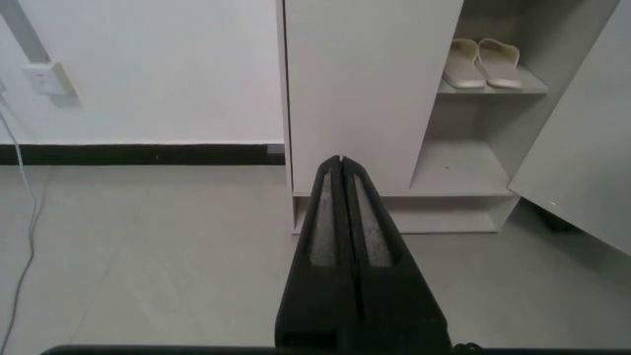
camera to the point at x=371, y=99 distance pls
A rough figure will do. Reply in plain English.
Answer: 23 inches.
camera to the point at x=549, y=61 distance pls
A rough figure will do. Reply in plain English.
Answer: 26 inches.
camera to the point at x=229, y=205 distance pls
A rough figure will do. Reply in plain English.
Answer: 37 inches.
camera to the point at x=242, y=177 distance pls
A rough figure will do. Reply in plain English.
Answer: 40 inches.
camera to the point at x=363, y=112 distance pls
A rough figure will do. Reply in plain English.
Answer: 24 inches.
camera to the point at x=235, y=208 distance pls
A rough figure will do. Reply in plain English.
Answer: 37 inches.
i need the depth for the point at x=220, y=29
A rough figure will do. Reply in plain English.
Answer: It's 31 inches away.
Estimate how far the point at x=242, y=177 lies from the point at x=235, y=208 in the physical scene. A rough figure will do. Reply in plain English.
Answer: Around 5 inches, point to point.
